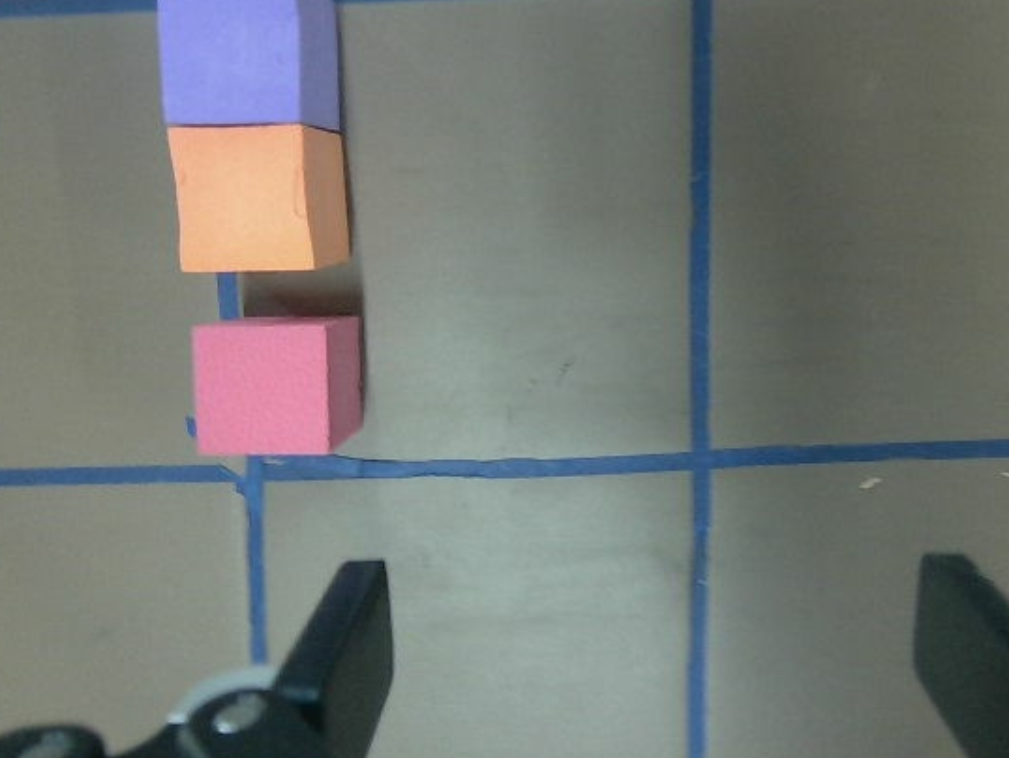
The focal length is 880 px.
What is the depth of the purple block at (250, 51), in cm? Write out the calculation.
True size ≈ 7.4 cm
Edges: (160, 51), (336, 51)
Apparent size = 336 − 160 = 176 px
Distance from the camera = focal length × true size ÷ apparent size = 880 × 7.4 ÷ 176 = 37.0 cm
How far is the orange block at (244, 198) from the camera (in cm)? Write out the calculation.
True size ≈ 7.3 cm
Edges: (179, 200), (344, 195)
Apparent size = √((344 − 179)² + (200 − 195)²) = 165 px
Distance from the camera = focal length × true size ÷ apparent size = 880 × 7.3 ÷ 165 = 38.9 cm
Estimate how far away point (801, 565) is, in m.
0.47
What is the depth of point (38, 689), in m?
0.48
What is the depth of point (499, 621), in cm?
47.4
